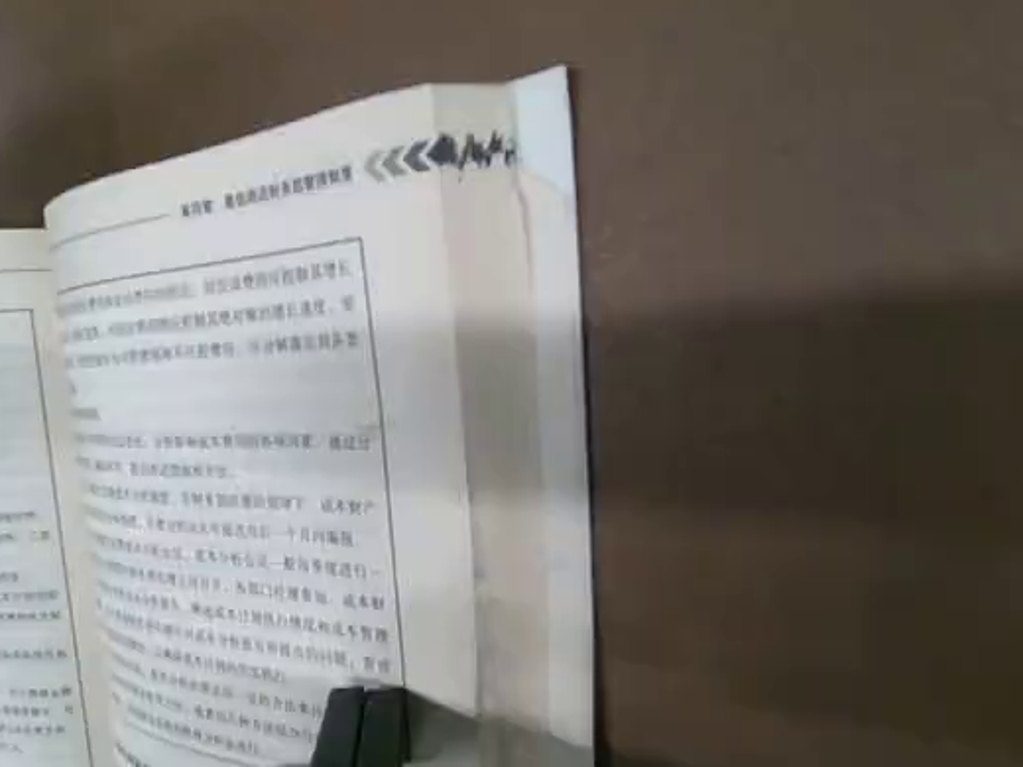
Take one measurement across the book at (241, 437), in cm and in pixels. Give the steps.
Physical size ≈ 13.5 cm
Endpoints: (208, 151), (279, 764)
Apparent size = √((279 − 208)² + (764 − 151)²) = 617 px
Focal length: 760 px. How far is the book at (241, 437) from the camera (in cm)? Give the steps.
Depth = focal length × physical size ÷ apparent size = 760 × 13.5 ÷ 617 = 16.6 cm
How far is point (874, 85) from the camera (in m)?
0.091
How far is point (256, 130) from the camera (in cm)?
17.3
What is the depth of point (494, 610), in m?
0.137
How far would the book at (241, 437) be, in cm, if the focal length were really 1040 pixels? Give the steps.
Depth = focal length × physical size ÷ apparent size = 1040 × 13.5 ÷ 617 = 22.8 cm
